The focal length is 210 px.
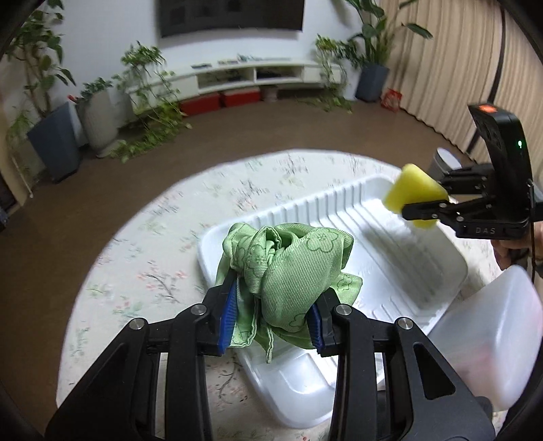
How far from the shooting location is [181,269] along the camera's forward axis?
196mm

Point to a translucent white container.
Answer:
(491,339)

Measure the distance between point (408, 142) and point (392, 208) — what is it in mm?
1819

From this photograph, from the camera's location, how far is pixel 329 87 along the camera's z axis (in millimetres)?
1788

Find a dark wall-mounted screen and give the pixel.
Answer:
[230, 15]

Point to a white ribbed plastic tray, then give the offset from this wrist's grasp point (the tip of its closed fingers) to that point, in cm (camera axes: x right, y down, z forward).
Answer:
(390, 257), offset (14.2, 1.2, 8.4)

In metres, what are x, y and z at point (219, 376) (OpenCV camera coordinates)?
(-0.042, 0.130, 0.133)

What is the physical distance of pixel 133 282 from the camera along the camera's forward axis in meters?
0.179

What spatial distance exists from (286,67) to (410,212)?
77.72 inches

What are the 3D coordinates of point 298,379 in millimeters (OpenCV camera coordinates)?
(23, 130, 131)

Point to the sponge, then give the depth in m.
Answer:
(413,193), 0.185 m

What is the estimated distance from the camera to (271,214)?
207mm

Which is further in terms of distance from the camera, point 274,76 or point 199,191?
point 274,76

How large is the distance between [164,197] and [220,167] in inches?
3.69

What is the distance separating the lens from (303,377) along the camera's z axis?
132 mm

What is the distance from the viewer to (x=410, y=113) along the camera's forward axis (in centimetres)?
208.5

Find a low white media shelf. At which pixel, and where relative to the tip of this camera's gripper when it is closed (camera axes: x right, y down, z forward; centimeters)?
(244, 73), offset (-21.1, -126.6, 133.1)

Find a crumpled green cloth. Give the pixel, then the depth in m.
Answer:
[288,265], 0.077 m

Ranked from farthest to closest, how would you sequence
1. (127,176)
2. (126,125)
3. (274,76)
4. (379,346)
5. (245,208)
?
(274,76) > (126,125) > (127,176) > (245,208) > (379,346)

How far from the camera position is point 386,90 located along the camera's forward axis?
2008 millimetres

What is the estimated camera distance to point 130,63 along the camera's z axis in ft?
2.896

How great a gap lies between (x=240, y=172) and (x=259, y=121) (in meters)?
1.312
